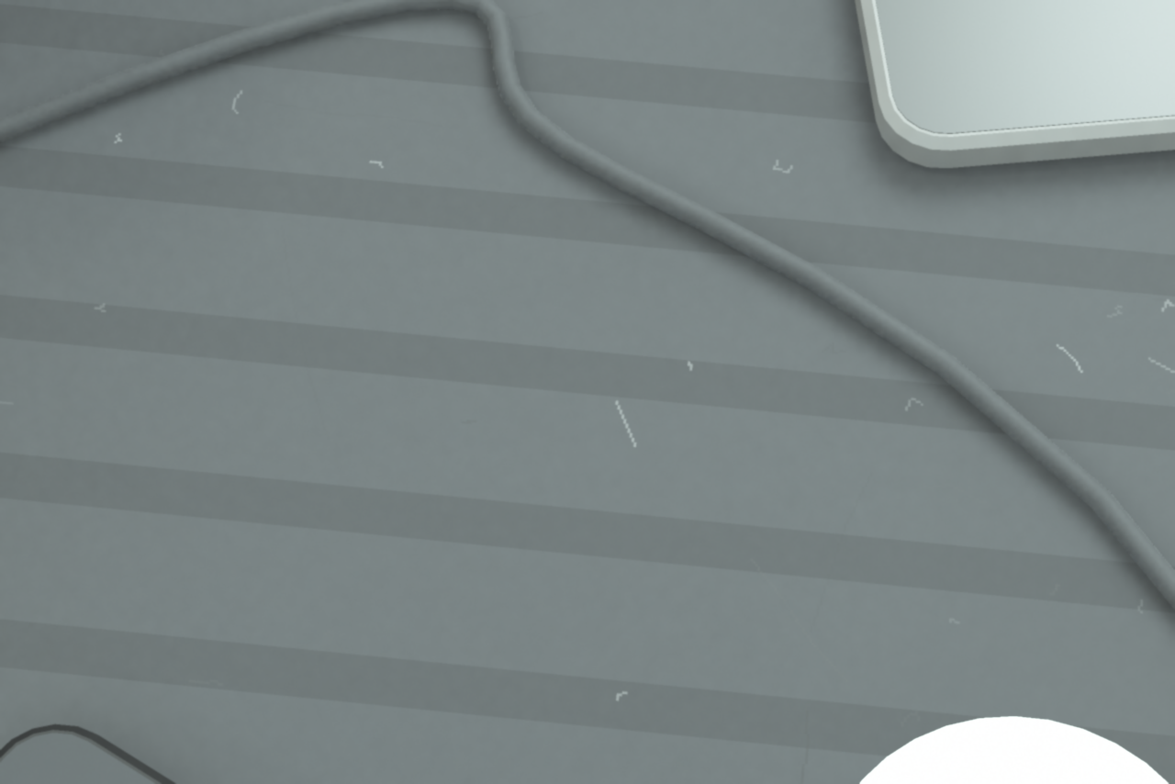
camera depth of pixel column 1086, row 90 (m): 0.49
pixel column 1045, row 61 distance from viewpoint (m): 0.49
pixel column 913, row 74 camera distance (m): 0.49
